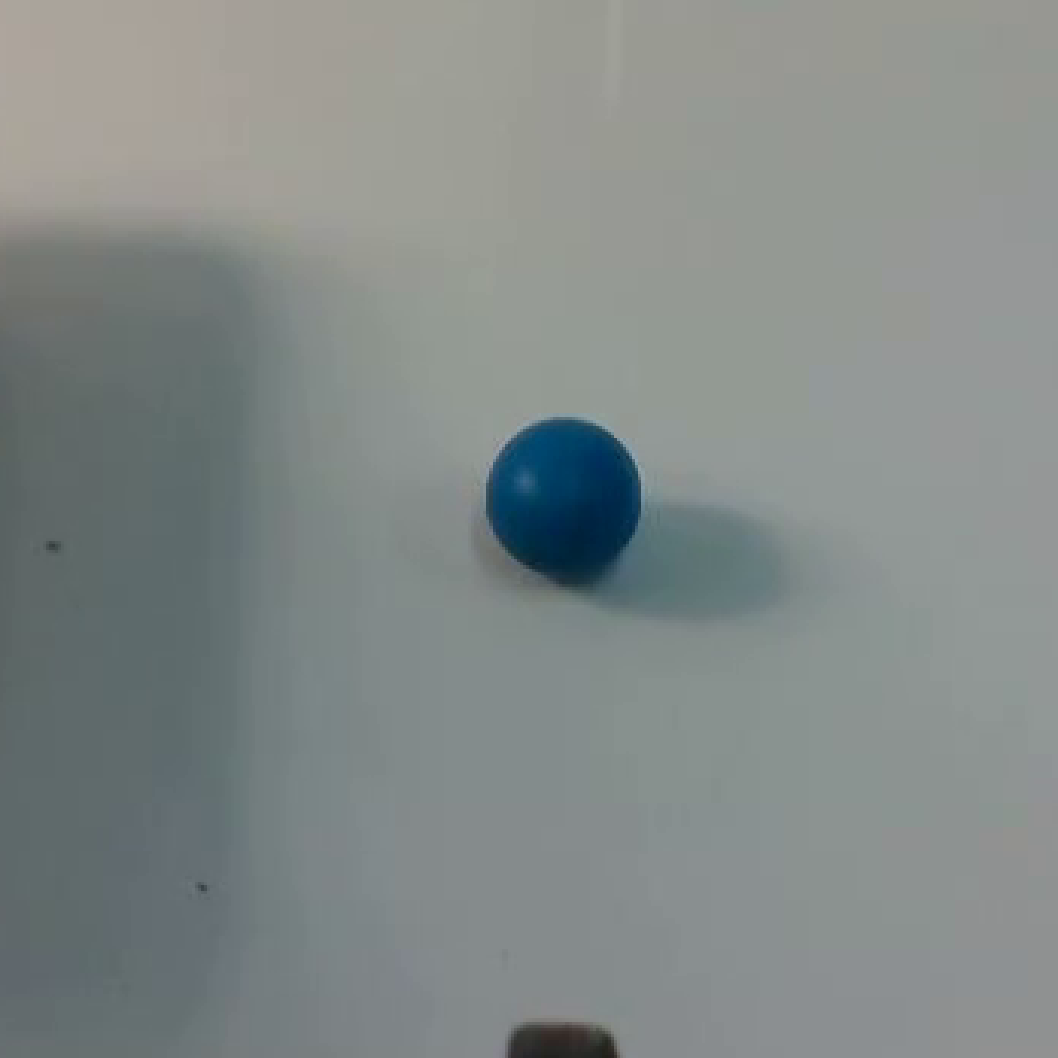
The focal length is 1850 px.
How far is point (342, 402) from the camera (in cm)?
56.5
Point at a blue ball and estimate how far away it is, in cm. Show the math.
Location: (560, 497)
Endpoints: (494, 462), (633, 531)
Span in the image = √((633 - 494)² + (531 - 462)²) = 155 px
Physical span ≈ 4.3 cm
Distance from the camera = focal length · physical span / span in the image = 1850 · 4.3 / 155 = 51.3 cm
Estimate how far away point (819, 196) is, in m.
0.637
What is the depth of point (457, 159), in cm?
64.1
